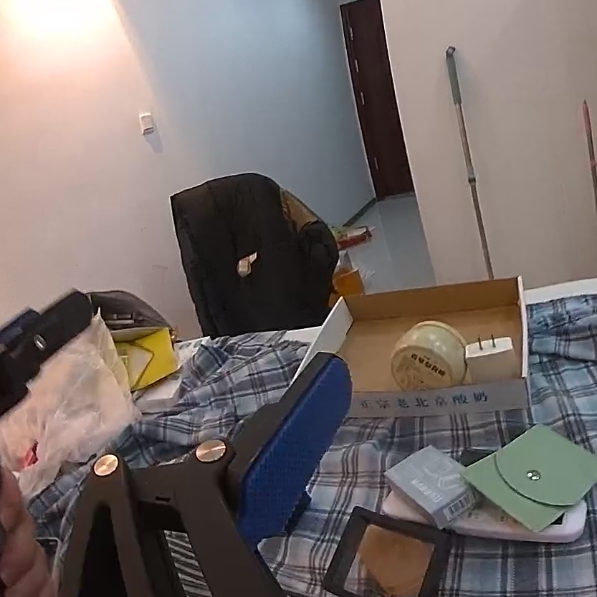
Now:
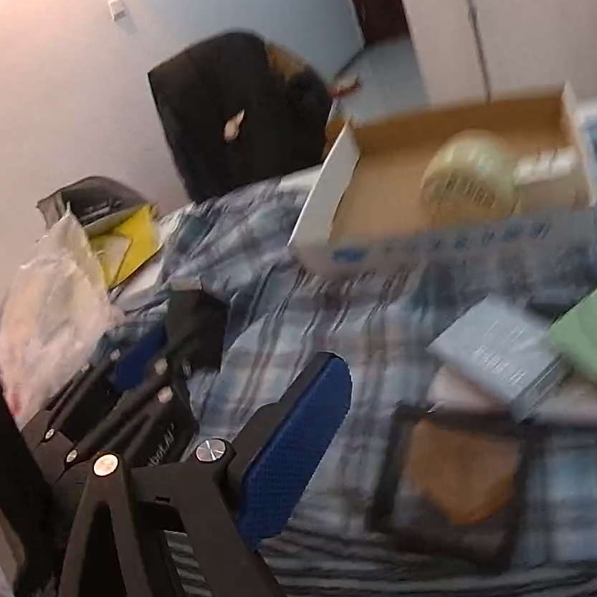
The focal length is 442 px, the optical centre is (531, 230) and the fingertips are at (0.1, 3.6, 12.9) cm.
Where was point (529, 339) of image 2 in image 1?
[453, 474]
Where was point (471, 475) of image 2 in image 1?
[402, 562]
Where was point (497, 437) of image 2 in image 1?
[424, 539]
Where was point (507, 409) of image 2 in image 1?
[431, 520]
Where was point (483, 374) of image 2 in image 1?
[416, 494]
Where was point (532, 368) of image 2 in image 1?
[451, 493]
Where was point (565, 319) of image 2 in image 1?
[480, 462]
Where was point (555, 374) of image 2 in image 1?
[467, 499]
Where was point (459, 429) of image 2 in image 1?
[398, 532]
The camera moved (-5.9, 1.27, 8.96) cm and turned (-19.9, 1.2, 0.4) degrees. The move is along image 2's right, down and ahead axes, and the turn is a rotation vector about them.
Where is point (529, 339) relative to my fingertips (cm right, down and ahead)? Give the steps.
Same point in image 1: (453, 474)
Lens distortion: too large to triangulate
Depth ~ 22.1 cm
Right of the camera = (x - centre x) * depth / focal length = (529 - 531) * 22.1 / 442 = -0.1 cm
Down from the camera = (y - centre y) * depth / focal length = (339 - 230) * 22.1 / 442 = 5.5 cm
Offset = (right, down, depth) - fingertips = (-0.1, 5.5, 22.1) - (0.1, 3.6, 12.9) = (-0.2, 1.9, 9.2) cm
Between the fingers? no
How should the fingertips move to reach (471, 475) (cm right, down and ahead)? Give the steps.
Same point in image 1: (402, 562)
Lens distortion: too large to triangulate
Depth ~ 18.6 cm
Right of the camera ~ -2.8 cm
Down from the camera ~ 11.7 cm
Offset = (right, down, depth) - fingertips = (-2.8, 11.7, 18.6) - (0.1, 3.6, 12.9) = (-2.9, 8.1, 5.7) cm
Between the fingers? no
